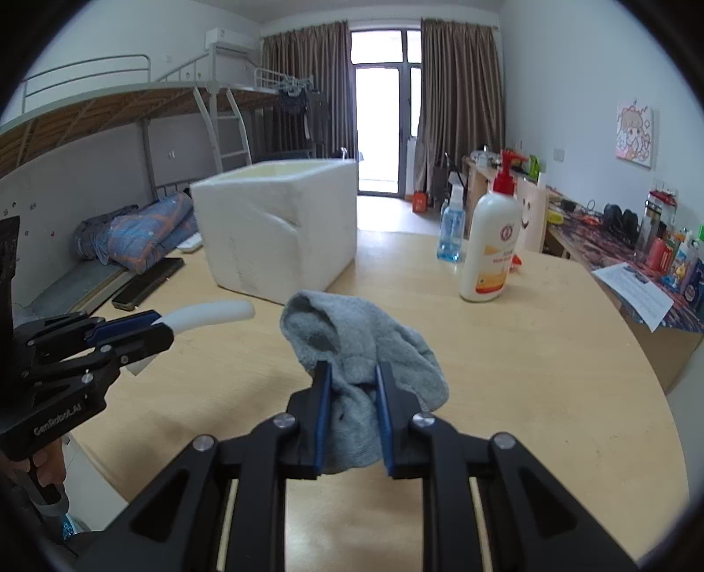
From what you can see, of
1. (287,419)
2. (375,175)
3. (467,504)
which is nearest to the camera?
(467,504)

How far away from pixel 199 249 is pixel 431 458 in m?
0.592

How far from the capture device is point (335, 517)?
0.138m

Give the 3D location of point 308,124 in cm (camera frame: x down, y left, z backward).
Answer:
(-216.6, 54.7, -279.0)

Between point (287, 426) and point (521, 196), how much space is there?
1161 mm

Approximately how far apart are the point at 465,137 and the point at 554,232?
114.60 inches

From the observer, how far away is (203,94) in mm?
1342

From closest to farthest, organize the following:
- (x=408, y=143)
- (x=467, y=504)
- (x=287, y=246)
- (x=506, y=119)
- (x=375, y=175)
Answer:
(x=467, y=504)
(x=287, y=246)
(x=506, y=119)
(x=408, y=143)
(x=375, y=175)

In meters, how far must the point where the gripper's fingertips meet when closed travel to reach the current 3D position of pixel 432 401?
0.040

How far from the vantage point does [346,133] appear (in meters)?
3.160

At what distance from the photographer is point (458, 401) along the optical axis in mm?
215

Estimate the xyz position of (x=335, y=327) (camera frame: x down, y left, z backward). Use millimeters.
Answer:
(13, 8, -124)

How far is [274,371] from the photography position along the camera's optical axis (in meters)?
0.249

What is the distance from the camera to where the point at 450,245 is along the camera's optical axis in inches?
16.50

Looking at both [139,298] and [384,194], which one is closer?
[139,298]

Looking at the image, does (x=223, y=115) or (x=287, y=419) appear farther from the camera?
(x=223, y=115)

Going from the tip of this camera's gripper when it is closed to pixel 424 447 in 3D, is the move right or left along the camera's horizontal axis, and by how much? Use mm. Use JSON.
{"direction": "right", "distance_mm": 21}

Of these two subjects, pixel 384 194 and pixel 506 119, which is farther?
pixel 384 194

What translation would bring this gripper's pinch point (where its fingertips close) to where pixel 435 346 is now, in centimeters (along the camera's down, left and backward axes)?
(1.3, -8.6, -14.5)

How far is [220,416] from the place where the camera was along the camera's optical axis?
202mm

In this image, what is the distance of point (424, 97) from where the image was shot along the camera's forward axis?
8.532 feet

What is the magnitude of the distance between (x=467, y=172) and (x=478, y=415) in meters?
3.117

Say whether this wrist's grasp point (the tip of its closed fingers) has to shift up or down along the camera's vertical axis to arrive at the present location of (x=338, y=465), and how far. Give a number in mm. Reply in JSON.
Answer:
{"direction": "down", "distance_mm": 31}

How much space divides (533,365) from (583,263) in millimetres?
459

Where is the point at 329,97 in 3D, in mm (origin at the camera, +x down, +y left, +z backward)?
(-2705, 311, -2855)

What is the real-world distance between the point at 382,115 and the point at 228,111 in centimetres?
204.3

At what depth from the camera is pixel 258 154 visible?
11.126 ft
